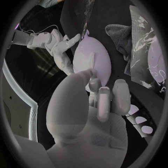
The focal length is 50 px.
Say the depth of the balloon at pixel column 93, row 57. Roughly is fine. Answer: 12 centimetres, roughly.
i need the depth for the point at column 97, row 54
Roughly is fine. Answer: About 13 centimetres from the camera.
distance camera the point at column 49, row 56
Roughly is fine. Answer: It's 81 centimetres away.
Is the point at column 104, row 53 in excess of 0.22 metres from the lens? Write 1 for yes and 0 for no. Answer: 0
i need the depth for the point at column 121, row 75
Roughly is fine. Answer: Roughly 16 centimetres from the viewpoint.
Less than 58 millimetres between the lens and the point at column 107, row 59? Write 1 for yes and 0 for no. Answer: 0
